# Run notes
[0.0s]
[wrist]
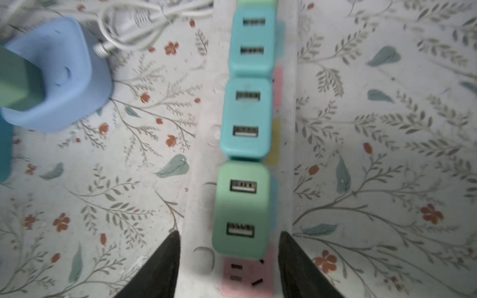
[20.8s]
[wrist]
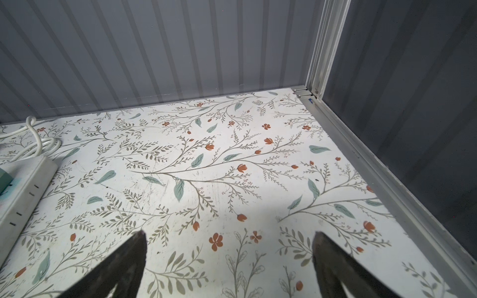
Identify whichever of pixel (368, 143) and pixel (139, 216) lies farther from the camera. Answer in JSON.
{"result": "pixel (368, 143)"}
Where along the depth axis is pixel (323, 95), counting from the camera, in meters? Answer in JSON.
{"result_m": 0.450}
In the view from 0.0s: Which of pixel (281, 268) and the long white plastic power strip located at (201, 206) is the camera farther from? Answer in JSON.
{"result": "long white plastic power strip located at (201, 206)"}
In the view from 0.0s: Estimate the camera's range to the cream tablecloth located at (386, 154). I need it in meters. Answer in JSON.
{"result_m": 0.144}
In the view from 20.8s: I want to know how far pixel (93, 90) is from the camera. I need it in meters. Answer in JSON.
{"result_m": 0.432}
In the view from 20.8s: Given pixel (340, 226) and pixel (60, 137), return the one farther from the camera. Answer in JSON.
{"result": "pixel (60, 137)"}
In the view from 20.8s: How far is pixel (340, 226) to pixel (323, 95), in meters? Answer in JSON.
{"result_m": 0.357}
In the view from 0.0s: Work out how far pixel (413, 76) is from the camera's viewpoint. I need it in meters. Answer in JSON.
{"result_m": 0.154}
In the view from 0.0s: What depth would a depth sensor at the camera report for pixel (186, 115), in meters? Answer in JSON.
{"result_m": 0.171}
